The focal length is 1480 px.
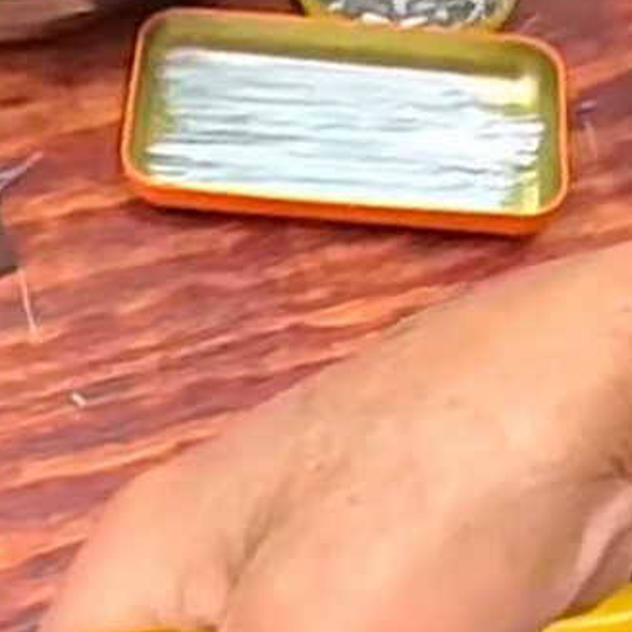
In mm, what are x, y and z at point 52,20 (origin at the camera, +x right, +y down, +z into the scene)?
(-93, -104, 527)

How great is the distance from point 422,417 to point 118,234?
0.292 metres

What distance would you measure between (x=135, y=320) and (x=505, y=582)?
28.3 cm

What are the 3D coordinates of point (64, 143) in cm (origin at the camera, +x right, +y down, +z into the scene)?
(-8.7, -5.9, 51.3)

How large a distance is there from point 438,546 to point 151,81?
342mm

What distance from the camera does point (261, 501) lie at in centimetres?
22.1

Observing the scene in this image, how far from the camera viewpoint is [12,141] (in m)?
0.511

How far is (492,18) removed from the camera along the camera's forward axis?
549mm

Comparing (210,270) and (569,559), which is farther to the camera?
(210,270)

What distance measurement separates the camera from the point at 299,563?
0.212 m

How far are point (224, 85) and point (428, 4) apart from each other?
0.273 feet

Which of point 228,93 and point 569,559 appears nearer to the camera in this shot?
point 569,559

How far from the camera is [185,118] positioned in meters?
0.518

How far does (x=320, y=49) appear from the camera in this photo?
1.757 feet

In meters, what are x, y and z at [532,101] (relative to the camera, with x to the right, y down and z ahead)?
(0.074, -0.074, 0.522)

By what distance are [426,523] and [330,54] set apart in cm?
35.2

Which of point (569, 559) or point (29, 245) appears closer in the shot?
point (569, 559)

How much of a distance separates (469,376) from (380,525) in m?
0.025

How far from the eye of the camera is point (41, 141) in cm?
51.2

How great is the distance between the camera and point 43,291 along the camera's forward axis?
478 millimetres

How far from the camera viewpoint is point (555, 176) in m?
0.499
